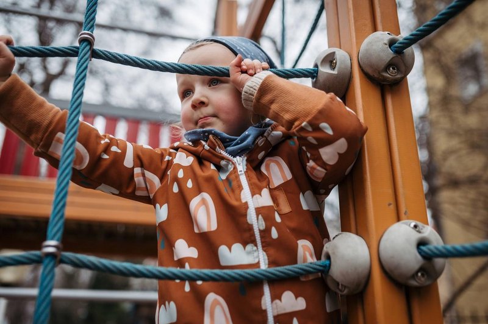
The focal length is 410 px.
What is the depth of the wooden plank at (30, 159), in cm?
269.3
